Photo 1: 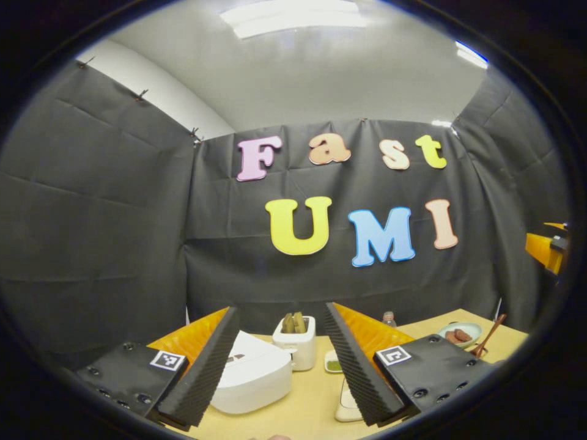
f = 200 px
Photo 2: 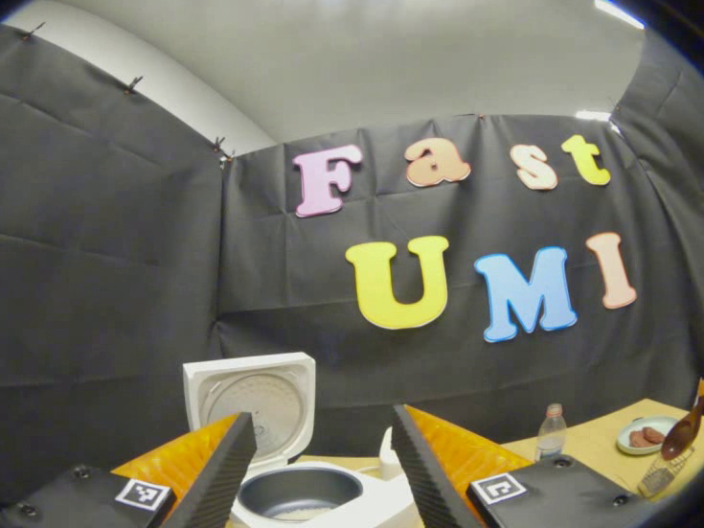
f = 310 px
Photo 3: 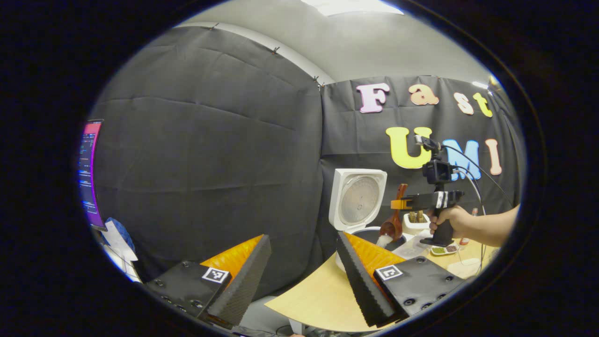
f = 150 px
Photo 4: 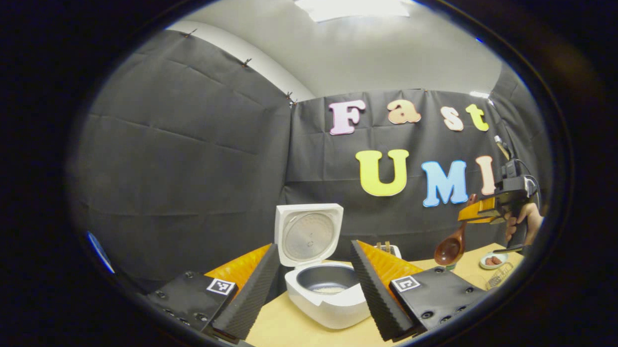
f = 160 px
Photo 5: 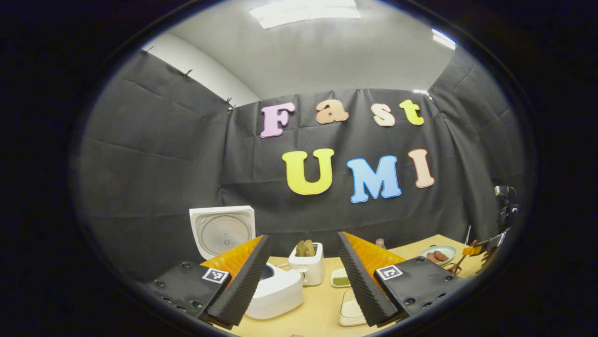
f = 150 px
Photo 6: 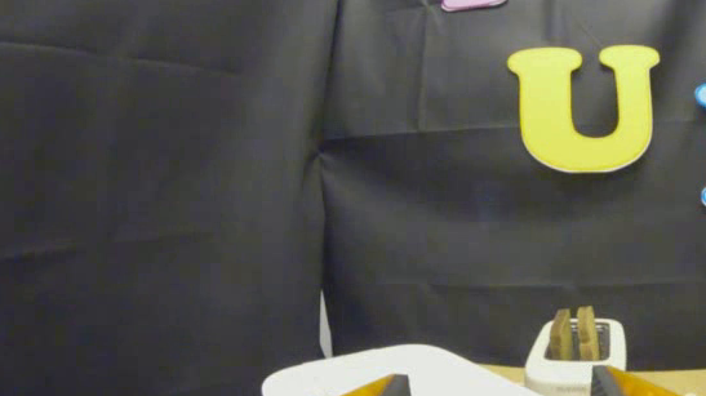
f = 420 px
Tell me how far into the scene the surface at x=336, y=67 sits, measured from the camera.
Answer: 46.0 in
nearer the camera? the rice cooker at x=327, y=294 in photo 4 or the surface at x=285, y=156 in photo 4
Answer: the rice cooker at x=327, y=294 in photo 4
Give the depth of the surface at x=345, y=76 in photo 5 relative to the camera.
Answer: 82.9 in
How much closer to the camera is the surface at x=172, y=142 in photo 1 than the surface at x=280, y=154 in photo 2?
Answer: 11.6 in
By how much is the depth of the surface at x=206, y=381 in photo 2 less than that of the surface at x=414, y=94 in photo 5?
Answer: 19.6 in
